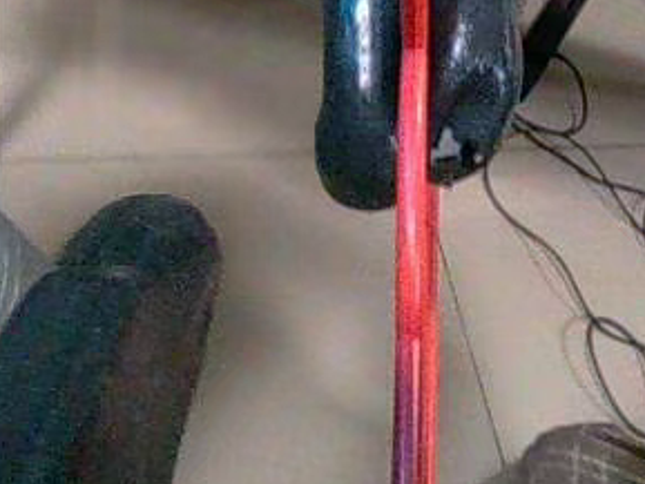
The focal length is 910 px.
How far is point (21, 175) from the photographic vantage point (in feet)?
3.397

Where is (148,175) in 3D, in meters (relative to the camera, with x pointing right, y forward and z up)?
(-0.201, 1.066, 0.080)

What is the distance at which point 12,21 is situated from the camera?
1.145 m

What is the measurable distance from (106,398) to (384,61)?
0.161 ft

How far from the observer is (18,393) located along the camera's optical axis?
0.068 metres

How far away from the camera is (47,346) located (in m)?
0.072

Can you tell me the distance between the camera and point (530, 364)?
1.067 m

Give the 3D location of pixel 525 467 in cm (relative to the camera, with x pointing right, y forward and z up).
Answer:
(14.3, 64.3, -15.7)

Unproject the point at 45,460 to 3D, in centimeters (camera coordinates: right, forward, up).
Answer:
(-1.8, 6.3, -1.4)

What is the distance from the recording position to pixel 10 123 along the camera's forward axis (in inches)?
42.00

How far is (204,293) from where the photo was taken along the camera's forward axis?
100 millimetres

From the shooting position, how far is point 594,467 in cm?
61.0

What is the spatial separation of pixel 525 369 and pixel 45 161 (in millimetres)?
602

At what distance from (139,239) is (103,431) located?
23 millimetres

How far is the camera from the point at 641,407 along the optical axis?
3.497ft
